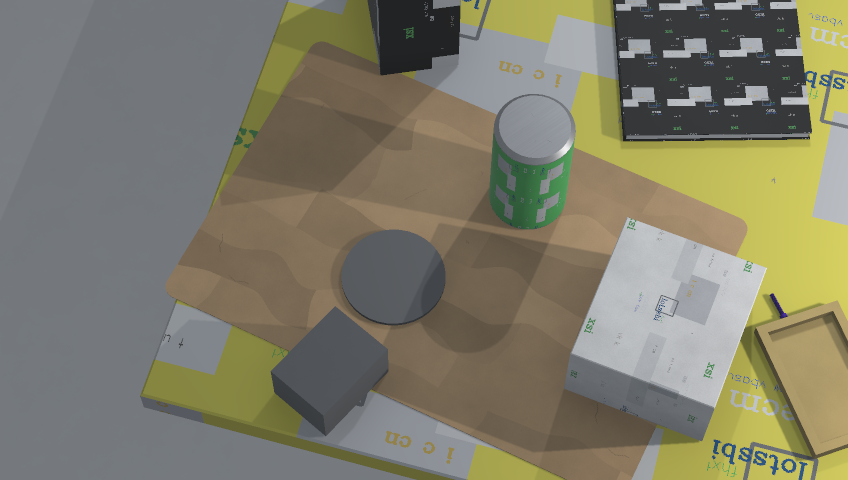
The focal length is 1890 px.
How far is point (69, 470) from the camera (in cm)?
251.5
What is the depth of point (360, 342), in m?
1.519
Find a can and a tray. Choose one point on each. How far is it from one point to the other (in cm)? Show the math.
Can: at (531, 161), depth ≈ 150.9 cm
Tray: at (812, 373), depth ≈ 155.5 cm
Difference in the image plane ≈ 29.0 cm
Depth difference = 155.5 - 150.9 = 4.6 cm
Distance = √(difference in the image plane² + depth difference²) = √(29.0² + 4.6²) = 29.4 cm
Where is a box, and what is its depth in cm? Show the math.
Position in the image: (663, 328)
Edges: (630, 413), (694, 242)
Span in the image = √((694 - 630)² + (413 - 242)²) = 183 px
Physical span ≈ 14.8 cm
Depth = focal length · physical span / span in the image = 1890 · 14.8 / 183 = 152.9 cm
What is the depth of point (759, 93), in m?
1.665
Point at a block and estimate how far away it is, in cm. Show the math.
Position in the image: (330, 370)
Edges: (293, 408), (367, 332)
Span in the image = √((367 - 293)² + (408 - 332)²) = 106 px
Physical span ≈ 8.5 cm
Depth = focal length · physical span / span in the image = 1890 · 8.5 / 106 = 151.6 cm
